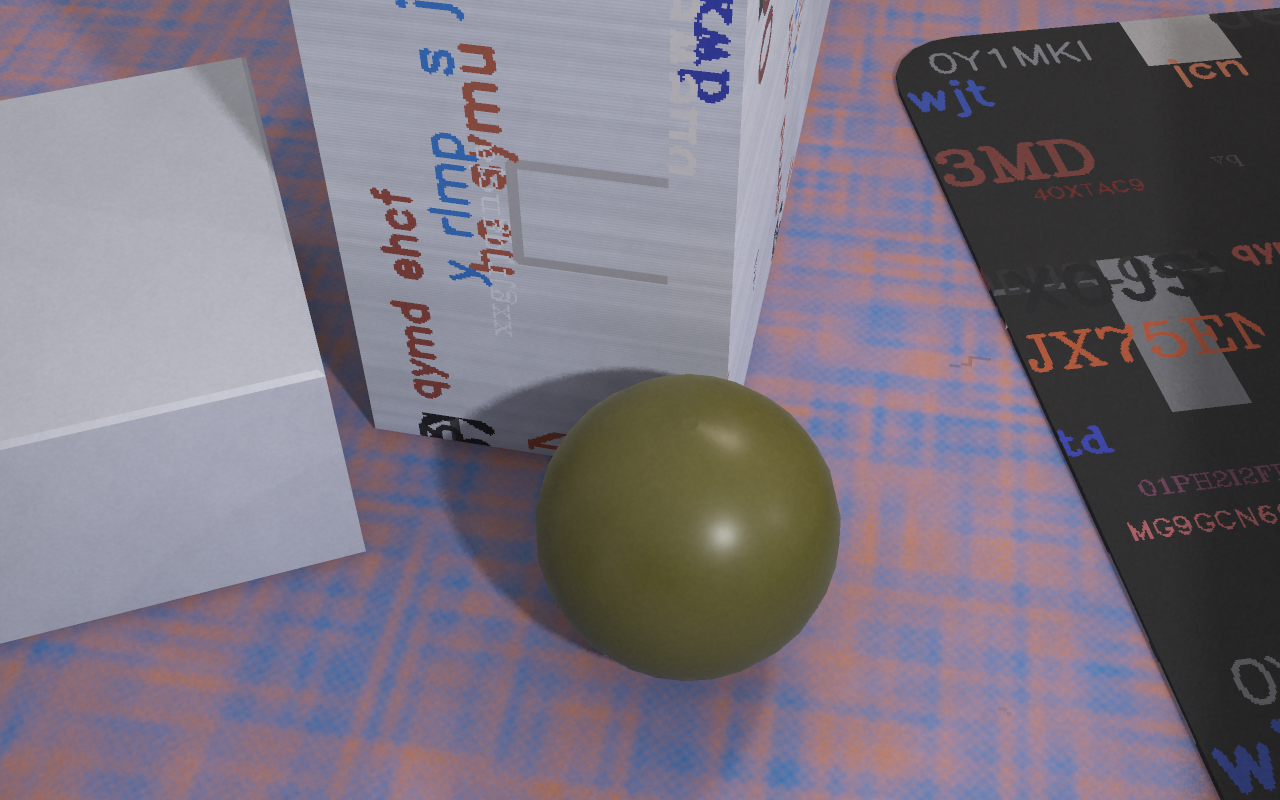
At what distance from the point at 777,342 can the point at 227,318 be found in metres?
0.10

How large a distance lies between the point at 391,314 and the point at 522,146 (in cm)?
4.2

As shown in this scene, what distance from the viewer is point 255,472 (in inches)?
8.35

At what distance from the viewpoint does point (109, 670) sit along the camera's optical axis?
0.22m

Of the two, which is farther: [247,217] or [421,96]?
[247,217]

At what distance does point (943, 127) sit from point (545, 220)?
0.419ft

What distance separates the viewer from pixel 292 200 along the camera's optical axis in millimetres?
293

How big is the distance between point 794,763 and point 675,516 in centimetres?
4.4

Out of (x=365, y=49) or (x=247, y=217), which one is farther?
(x=247, y=217)

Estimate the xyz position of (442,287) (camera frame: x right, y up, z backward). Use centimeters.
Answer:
(-3.0, 1.7, -22.2)

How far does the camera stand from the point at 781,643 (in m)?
0.20

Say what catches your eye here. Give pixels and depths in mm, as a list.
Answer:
- ball [687, 527]: 187 mm

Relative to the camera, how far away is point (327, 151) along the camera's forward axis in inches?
8.17

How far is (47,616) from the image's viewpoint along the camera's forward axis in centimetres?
22.0

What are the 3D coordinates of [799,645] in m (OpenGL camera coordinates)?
(0.024, -0.037, -0.220)

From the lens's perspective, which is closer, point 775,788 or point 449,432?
point 775,788

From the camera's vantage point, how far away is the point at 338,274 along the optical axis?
27.8 centimetres

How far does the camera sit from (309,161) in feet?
0.99
